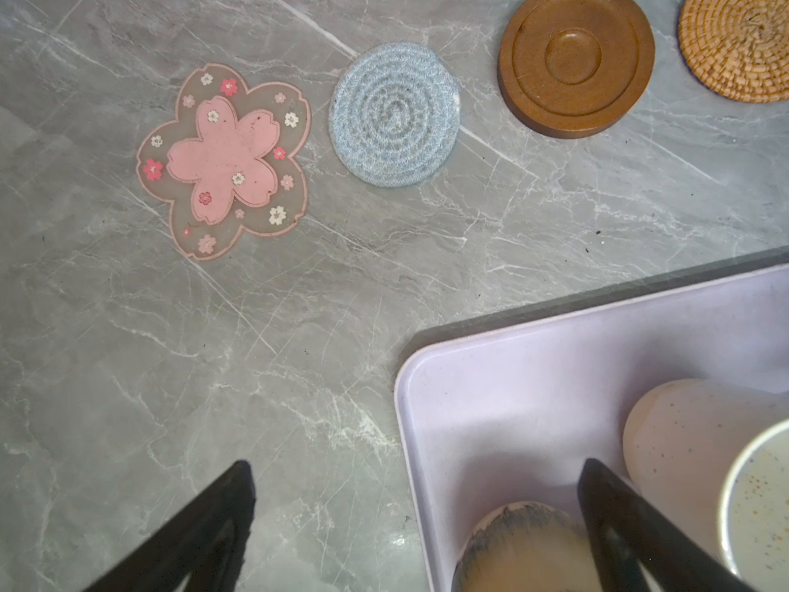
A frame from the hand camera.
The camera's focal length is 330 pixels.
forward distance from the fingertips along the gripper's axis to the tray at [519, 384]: 123 millimetres
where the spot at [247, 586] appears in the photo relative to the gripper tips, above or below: below
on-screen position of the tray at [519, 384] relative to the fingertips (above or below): above
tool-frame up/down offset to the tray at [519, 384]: down 75 millimetres
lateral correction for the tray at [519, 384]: right 76 millimetres
